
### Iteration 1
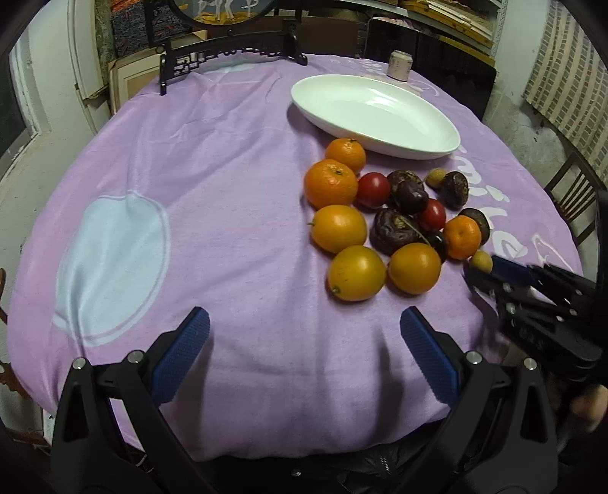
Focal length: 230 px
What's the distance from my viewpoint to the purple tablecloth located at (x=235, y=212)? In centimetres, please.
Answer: From where the picture was taken, the purple tablecloth located at (x=235, y=212) is about 16.8 cm away.
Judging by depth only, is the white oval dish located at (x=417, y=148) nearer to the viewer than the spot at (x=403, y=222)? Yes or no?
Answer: no
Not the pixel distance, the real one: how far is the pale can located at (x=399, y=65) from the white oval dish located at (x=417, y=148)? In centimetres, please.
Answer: A string stretched from the pale can located at (x=399, y=65) to the white oval dish located at (x=417, y=148) would measure 52.2 cm.

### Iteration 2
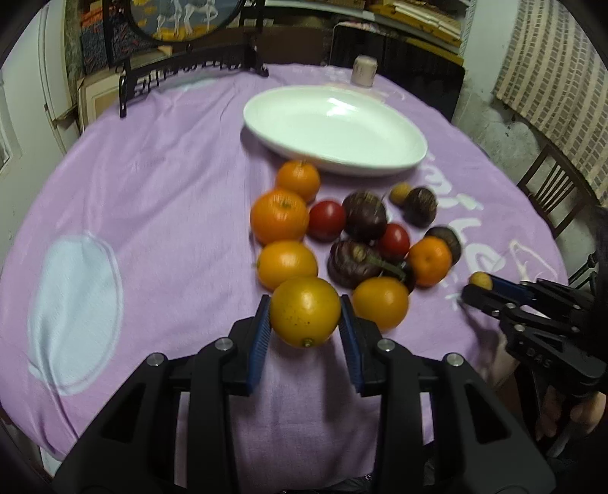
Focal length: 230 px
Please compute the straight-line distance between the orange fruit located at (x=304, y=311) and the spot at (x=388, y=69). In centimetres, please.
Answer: The estimated distance from the spot at (x=388, y=69) to the orange fruit located at (x=304, y=311) is 262.2 cm.
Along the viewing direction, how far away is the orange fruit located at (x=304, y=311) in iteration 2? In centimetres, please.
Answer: The depth of the orange fruit located at (x=304, y=311) in iteration 2 is 9.7 cm.
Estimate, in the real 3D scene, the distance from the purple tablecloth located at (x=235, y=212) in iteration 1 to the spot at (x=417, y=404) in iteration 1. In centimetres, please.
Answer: Measured point to point, the purple tablecloth located at (x=235, y=212) in iteration 1 and the spot at (x=417, y=404) in iteration 1 are 17.5 cm apart.

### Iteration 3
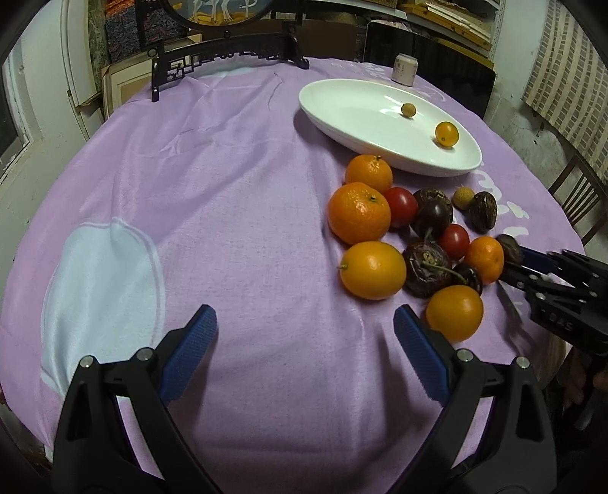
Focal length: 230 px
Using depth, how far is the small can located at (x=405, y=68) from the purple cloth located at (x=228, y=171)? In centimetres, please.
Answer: The direct distance between the small can located at (x=405, y=68) and the purple cloth located at (x=228, y=171) works out to 57.8 cm.
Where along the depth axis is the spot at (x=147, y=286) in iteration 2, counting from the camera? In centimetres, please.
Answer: The depth of the spot at (x=147, y=286) in iteration 2 is 14.3 cm.

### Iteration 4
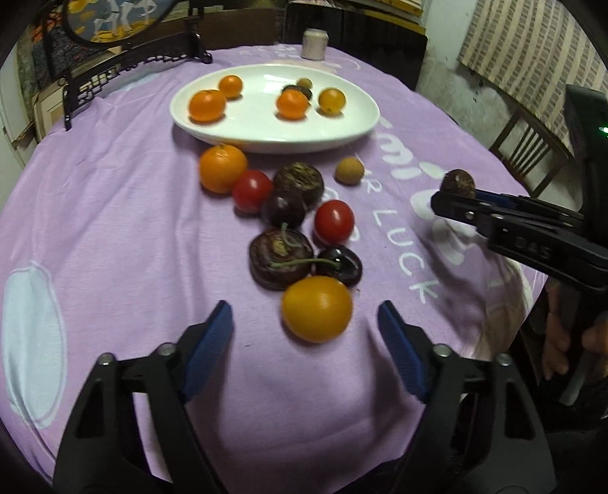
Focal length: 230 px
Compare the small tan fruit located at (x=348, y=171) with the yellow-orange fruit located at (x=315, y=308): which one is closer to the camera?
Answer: Comparing how far the small tan fruit located at (x=348, y=171) and the yellow-orange fruit located at (x=315, y=308) are from the camera, the nearer is the yellow-orange fruit.
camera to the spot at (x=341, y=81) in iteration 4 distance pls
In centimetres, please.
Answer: Measured from the camera, the spot at (x=341, y=81) in iteration 4 is 29.4 cm away.
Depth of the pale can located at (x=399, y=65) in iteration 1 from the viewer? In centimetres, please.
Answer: The camera sees the pale can located at (x=399, y=65) in iteration 1 at a depth of 47.9 cm.
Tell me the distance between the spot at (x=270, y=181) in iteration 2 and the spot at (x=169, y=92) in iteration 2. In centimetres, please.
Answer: The distance of the spot at (x=270, y=181) in iteration 2 from the spot at (x=169, y=92) in iteration 2 is about 46.2 cm.
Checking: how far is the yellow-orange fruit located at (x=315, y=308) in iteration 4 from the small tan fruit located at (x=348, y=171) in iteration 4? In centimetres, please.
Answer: The small tan fruit located at (x=348, y=171) in iteration 4 lies at a distance from the yellow-orange fruit located at (x=315, y=308) in iteration 4 of about 13.0 cm.
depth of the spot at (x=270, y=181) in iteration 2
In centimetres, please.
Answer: Relative to the camera, the spot at (x=270, y=181) in iteration 2 sits at a depth of 22.7 cm.
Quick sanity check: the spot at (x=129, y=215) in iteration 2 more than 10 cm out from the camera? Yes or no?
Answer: yes
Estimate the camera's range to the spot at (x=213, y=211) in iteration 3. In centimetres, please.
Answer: From where the picture was taken, the spot at (x=213, y=211) in iteration 3 is about 16.6 cm away.
